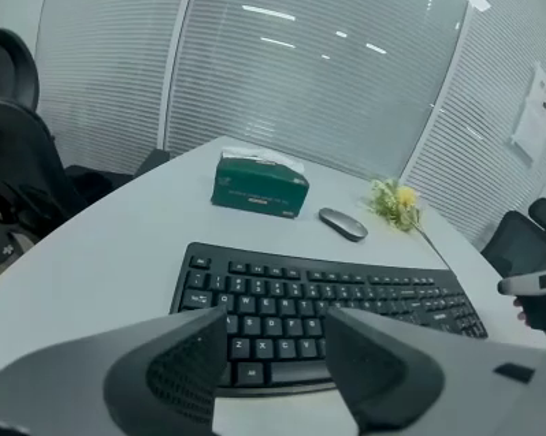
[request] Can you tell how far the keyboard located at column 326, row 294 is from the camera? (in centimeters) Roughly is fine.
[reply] about 21 centimeters
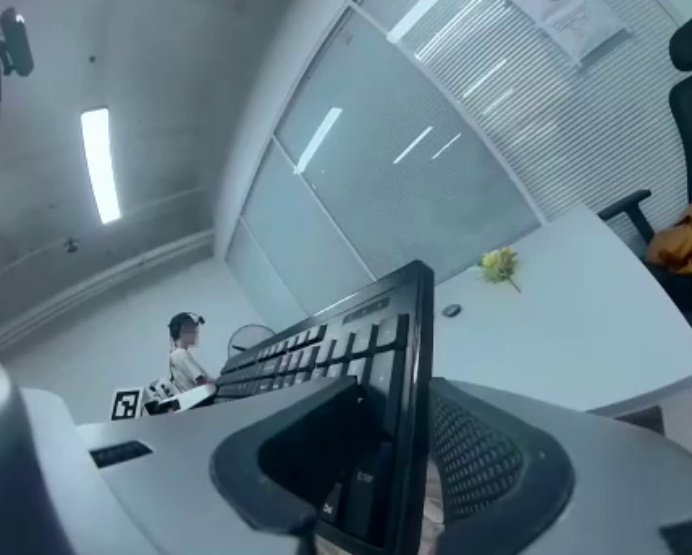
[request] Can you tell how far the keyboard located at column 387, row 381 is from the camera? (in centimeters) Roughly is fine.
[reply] about 11 centimeters
